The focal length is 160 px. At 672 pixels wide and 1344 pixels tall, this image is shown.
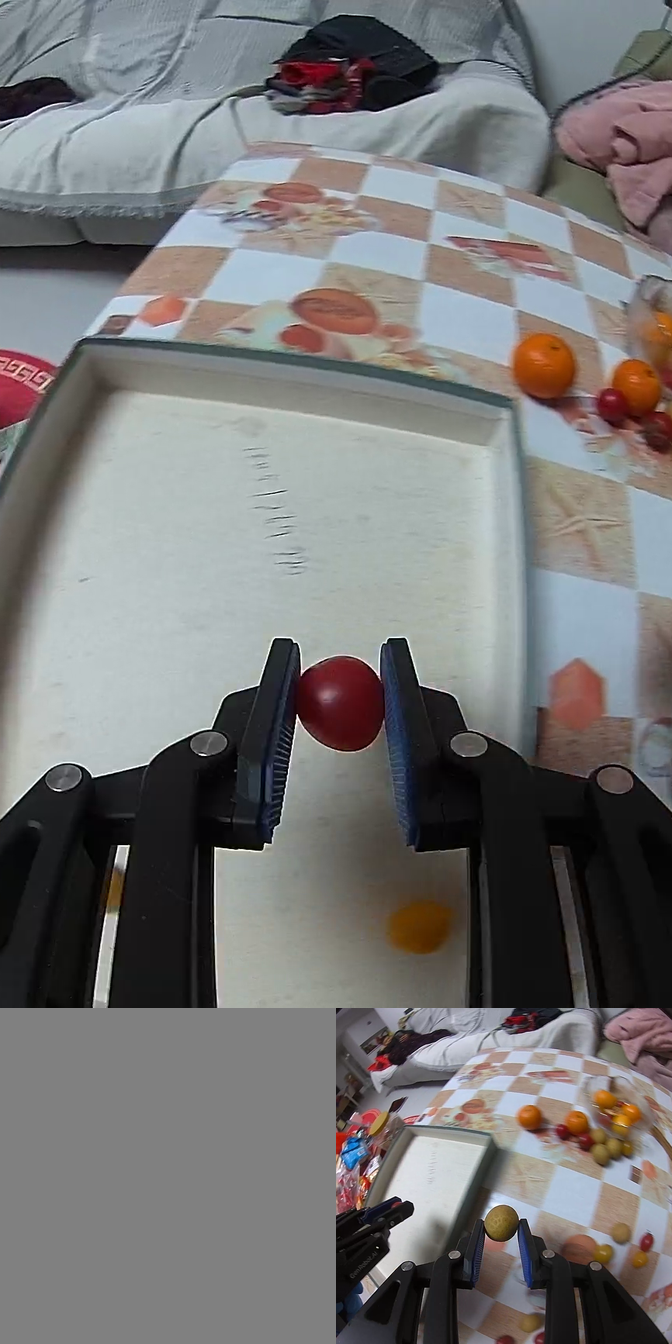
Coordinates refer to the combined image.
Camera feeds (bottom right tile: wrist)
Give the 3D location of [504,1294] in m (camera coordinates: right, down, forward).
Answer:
(0.002, 0.141, 0.151)

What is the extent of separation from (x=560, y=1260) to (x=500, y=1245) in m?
0.124

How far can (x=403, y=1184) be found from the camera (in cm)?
24.6

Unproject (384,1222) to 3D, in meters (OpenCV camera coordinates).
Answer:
(-0.111, 0.042, 0.112)

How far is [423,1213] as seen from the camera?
213 millimetres

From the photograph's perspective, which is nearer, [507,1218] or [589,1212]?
[507,1218]

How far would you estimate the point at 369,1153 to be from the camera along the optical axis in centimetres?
50.3

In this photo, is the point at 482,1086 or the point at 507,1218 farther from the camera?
the point at 482,1086

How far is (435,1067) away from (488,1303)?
4.627 ft

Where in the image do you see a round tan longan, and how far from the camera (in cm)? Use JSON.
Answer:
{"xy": [501, 1226], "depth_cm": 10.6}

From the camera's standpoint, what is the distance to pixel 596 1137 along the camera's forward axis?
0.186 metres

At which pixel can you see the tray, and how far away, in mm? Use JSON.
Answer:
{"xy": [442, 1168], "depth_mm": 237}

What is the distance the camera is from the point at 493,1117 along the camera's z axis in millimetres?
262

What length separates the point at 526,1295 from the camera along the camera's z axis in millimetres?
145

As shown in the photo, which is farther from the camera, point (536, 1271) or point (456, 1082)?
point (456, 1082)

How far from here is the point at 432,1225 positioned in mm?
202

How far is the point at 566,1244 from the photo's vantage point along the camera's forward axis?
0.161m

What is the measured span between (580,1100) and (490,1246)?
0.275 metres

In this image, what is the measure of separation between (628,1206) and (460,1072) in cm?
48.9
